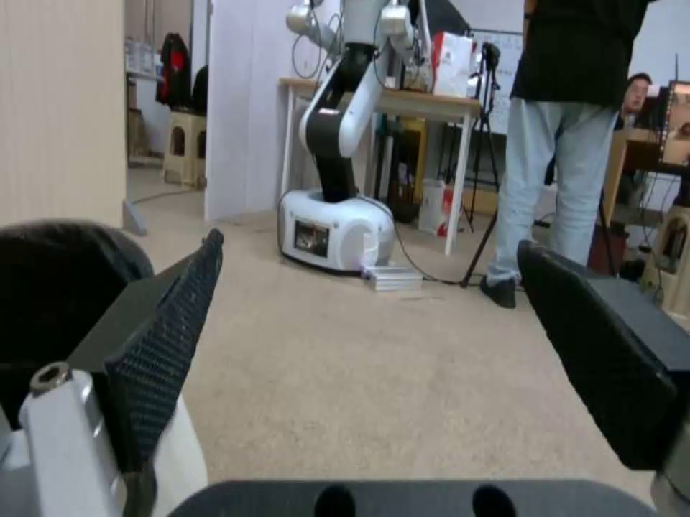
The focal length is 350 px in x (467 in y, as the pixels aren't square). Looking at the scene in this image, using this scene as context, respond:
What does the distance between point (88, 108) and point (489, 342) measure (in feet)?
5.688

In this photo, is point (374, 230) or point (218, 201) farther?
point (218, 201)

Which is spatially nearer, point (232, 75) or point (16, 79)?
point (16, 79)

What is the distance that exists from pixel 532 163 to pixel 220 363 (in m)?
1.233

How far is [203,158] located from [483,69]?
7.495 ft

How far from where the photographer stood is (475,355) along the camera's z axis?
3.411 feet

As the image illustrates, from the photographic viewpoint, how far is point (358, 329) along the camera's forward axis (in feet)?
3.557

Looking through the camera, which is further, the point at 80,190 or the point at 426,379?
the point at 80,190

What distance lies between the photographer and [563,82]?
1226 mm

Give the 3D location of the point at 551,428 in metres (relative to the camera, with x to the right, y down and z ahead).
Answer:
(0.460, 0.285, 0.780)

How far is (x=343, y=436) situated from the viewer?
0.671 meters

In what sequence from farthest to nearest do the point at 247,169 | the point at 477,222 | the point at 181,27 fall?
the point at 181,27
the point at 477,222
the point at 247,169

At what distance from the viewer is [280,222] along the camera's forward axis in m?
1.562

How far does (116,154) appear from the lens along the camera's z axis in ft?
5.187

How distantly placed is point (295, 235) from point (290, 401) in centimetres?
81.7

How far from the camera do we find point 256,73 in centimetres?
212.5

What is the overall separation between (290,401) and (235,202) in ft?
5.245

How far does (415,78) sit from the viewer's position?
2104mm

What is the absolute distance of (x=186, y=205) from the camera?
2228 mm

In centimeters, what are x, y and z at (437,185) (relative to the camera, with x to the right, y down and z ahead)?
(62.2, -38.3, 240.4)

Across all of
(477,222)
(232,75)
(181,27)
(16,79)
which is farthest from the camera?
(181,27)

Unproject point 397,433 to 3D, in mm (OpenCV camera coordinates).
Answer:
(102, 262, 701)

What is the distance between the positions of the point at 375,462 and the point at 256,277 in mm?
845
